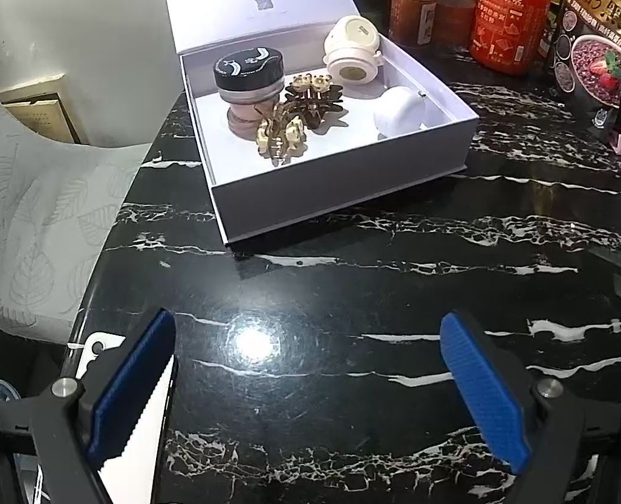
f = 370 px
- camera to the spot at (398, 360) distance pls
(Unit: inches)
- 9.0 in
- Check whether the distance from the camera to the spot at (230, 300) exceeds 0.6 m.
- no
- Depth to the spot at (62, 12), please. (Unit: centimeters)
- 53.3 cm
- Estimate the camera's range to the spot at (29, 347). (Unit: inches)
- 26.9 in
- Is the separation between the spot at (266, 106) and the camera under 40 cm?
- yes
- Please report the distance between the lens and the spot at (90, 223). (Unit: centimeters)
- 65.7 cm
